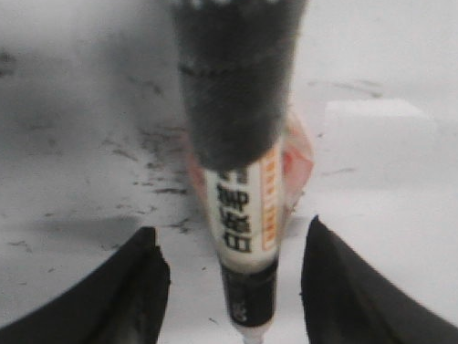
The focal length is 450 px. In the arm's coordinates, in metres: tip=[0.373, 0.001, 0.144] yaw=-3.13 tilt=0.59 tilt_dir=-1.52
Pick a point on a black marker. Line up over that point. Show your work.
Black marker: at (238, 8)
Going straight down, the gripper lands at: (236, 287)
Gap right in the picture ≈ -0.002 m
Gap up in the picture ≈ 0.036 m
Picture right, in the arm's axes = (cos(yaw), sin(yaw)) = (cos(-3.13), sin(-3.13)) = (-1.000, -0.012)
Picture up, in the arm's axes = (-sin(yaw), cos(yaw)) = (0.012, -1.000)
Move = gap right × picture right + gap up × picture up = -0.002 × (-1.000, -0.012) + 0.036 × (0.012, -1.000) = (0.002, -0.036) m
Target = tip + move = (0.373, 0.001) + (0.002, -0.036) = (0.375, -0.035) m
Length of the move = √(0.002² + (-0.036)²) = 0.036 m
Lined up before moving (within 0.02 m)? 0.036 ≥ 0.02, so no
